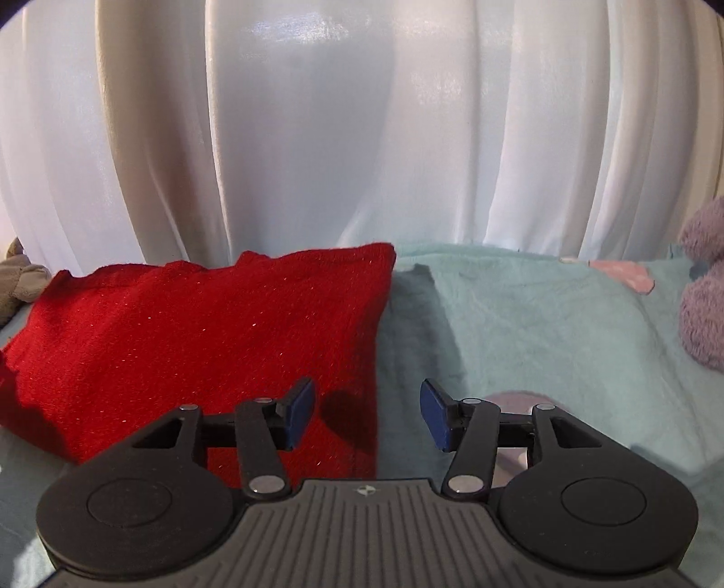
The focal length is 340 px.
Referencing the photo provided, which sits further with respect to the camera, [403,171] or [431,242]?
[431,242]

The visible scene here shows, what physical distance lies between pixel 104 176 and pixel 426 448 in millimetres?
526

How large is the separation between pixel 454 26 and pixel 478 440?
40.3cm

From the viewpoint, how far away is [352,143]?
0.37 metres

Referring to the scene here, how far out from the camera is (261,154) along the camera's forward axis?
365 millimetres

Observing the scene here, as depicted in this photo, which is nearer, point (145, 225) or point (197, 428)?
point (197, 428)

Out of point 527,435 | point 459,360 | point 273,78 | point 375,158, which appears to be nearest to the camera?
point 527,435

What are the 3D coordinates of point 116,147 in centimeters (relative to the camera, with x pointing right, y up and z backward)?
(-33.3, 21.5, -32.0)

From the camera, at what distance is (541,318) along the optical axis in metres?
0.28

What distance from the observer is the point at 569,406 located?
8.10 inches

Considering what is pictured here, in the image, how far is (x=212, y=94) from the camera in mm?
305

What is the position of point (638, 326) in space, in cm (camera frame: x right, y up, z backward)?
(25.4, -1.6, -24.3)

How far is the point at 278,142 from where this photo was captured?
0.36 m

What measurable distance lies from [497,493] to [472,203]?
41.0cm

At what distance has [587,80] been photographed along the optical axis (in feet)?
0.91

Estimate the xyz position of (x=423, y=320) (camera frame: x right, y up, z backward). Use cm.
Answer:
(5.0, -0.9, -29.8)

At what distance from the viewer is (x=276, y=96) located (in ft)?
1.05

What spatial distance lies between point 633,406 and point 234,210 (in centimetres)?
47.7

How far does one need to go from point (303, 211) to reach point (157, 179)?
213 millimetres

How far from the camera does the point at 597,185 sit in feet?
1.19

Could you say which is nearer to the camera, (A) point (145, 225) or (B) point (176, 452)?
(B) point (176, 452)

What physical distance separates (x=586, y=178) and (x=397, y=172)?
0.26 metres

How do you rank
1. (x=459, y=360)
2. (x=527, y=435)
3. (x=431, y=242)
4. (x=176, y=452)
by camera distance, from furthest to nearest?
(x=431, y=242) → (x=459, y=360) → (x=527, y=435) → (x=176, y=452)
